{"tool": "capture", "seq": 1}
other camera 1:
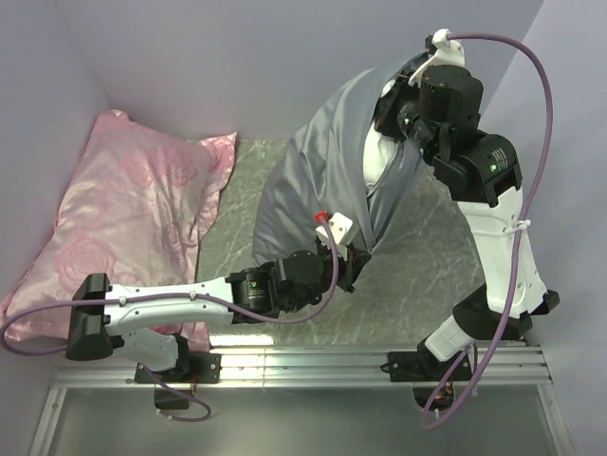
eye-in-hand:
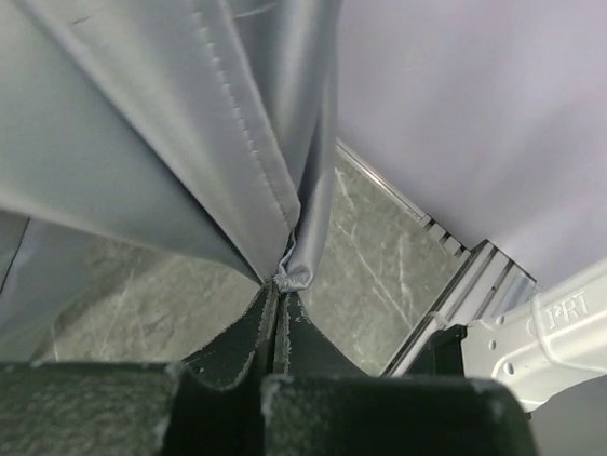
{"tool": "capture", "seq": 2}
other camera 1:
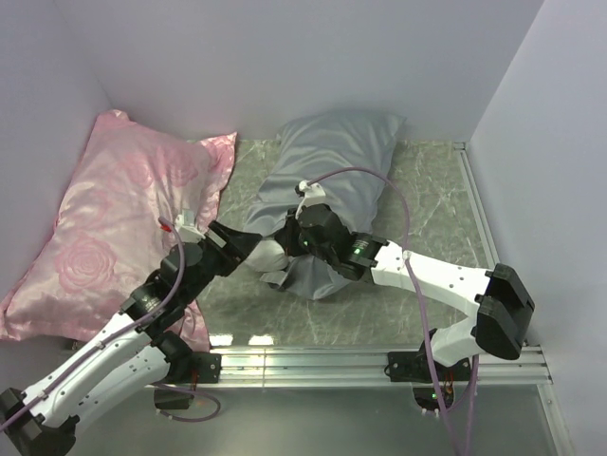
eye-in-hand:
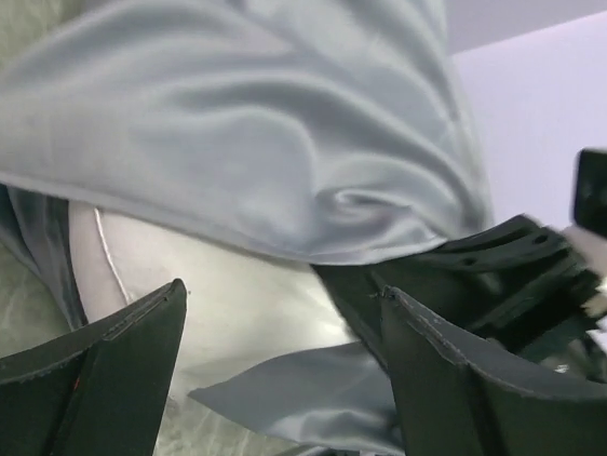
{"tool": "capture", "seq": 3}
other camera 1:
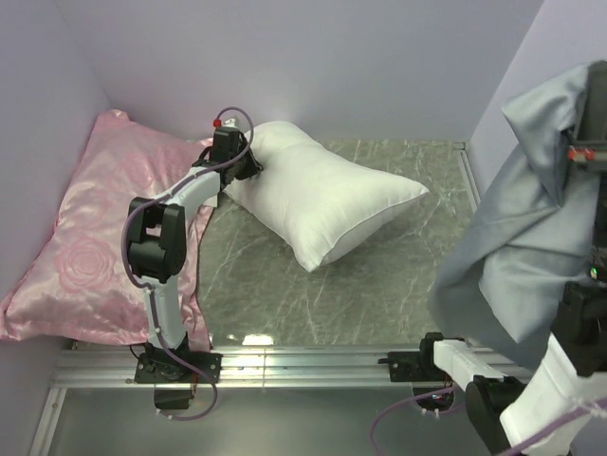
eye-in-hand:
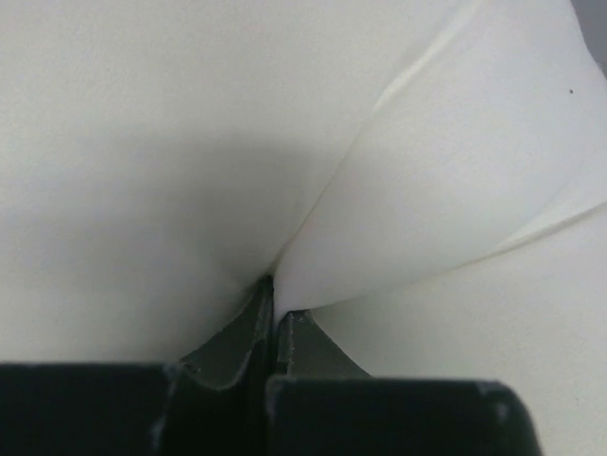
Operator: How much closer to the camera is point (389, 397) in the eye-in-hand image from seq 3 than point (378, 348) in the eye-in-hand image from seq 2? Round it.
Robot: 0.17 m
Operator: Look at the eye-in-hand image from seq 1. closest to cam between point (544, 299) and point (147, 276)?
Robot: point (544, 299)
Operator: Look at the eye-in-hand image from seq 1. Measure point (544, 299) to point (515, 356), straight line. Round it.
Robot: 0.04 m
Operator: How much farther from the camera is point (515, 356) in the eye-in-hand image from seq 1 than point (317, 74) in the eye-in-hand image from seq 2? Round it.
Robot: 0.09 m
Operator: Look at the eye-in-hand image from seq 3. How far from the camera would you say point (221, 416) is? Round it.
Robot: 0.05 m
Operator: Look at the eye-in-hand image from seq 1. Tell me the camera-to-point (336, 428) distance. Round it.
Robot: 0.03 m
